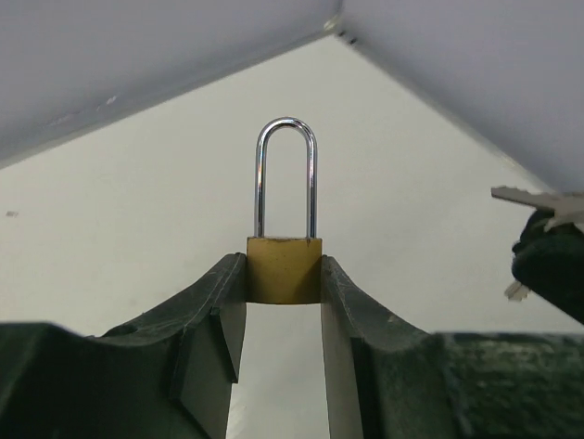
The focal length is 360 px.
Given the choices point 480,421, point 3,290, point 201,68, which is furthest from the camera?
point 201,68

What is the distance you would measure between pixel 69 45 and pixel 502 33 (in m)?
0.567

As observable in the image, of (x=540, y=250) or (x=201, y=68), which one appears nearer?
(x=540, y=250)

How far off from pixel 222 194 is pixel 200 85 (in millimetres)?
204

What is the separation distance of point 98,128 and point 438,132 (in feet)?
1.590

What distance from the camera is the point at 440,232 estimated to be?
17.71 inches

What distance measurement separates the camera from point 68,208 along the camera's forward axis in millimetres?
409

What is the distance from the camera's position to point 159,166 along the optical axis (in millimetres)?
454

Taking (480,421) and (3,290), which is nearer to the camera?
(480,421)

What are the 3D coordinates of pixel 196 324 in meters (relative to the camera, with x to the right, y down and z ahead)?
(-0.020, 0.022, 0.076)

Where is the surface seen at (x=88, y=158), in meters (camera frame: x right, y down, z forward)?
(-0.252, -0.076, 0.448)

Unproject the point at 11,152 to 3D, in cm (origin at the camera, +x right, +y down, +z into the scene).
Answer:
(-34.3, -8.2, 44.2)

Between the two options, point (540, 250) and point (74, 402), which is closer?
point (74, 402)

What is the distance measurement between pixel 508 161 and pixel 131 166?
0.532 meters

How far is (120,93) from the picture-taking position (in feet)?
1.640

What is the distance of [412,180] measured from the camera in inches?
19.33

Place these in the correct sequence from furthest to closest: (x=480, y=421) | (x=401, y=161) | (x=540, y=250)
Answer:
(x=401, y=161) → (x=540, y=250) → (x=480, y=421)

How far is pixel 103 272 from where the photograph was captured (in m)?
0.375

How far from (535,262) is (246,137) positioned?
0.452 metres

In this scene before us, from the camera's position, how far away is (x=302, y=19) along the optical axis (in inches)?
25.46

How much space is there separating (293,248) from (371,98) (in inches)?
19.43

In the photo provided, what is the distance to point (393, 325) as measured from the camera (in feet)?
0.252

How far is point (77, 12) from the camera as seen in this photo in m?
0.399
